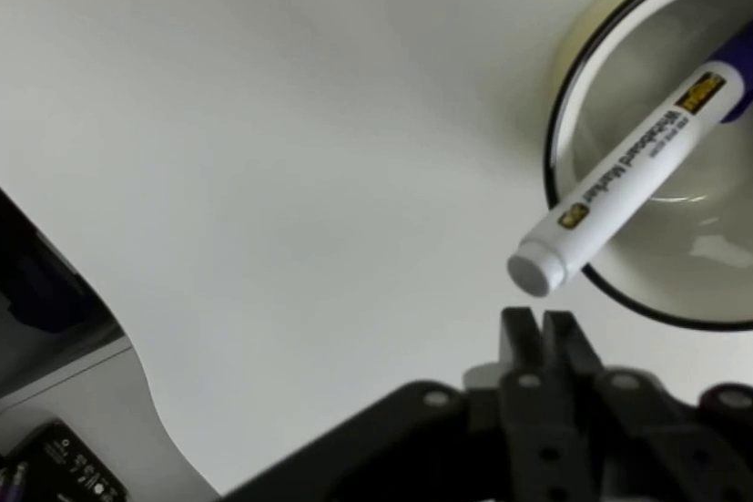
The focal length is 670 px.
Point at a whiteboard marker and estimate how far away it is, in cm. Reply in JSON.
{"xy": [635, 159], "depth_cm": 16.0}
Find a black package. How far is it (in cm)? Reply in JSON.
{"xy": [35, 491], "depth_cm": 53.8}
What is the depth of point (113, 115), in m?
0.267
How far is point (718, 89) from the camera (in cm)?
17.5
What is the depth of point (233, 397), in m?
0.323
